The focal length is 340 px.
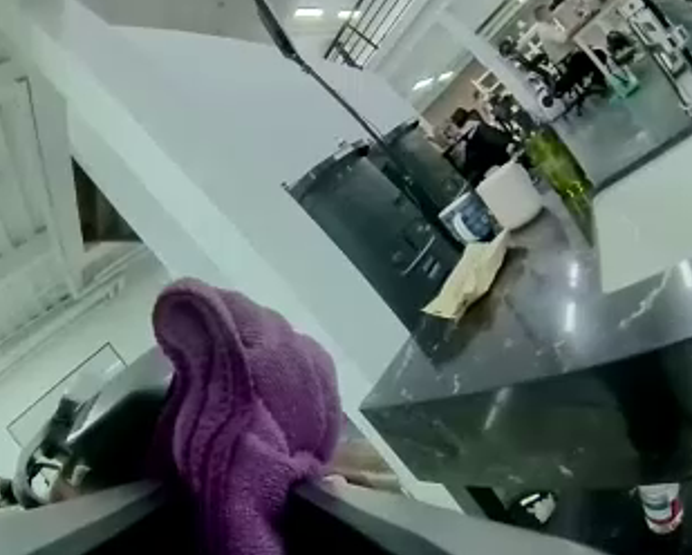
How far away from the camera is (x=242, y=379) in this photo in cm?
9.2

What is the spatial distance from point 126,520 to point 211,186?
927mm

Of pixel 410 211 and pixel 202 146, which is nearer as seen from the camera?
pixel 202 146

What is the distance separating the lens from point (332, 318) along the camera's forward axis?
0.917 metres

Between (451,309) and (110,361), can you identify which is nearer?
(451,309)

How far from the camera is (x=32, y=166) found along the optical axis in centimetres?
160.5

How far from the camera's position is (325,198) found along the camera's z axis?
136.8 cm

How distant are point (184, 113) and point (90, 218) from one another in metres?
2.325

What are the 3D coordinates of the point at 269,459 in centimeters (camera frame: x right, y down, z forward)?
(-1.9, 5.2, 8.7)

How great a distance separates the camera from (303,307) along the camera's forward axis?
35.26 inches

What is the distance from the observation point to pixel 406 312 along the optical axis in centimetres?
132.6

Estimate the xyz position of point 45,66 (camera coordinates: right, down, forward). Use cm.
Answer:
(-106.2, -87.7, 87.4)

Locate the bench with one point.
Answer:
(684, 312)

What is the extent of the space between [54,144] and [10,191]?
649 millimetres

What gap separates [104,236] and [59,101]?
6.015 ft

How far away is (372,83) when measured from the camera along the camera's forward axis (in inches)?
160.09

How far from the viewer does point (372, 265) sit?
1345mm
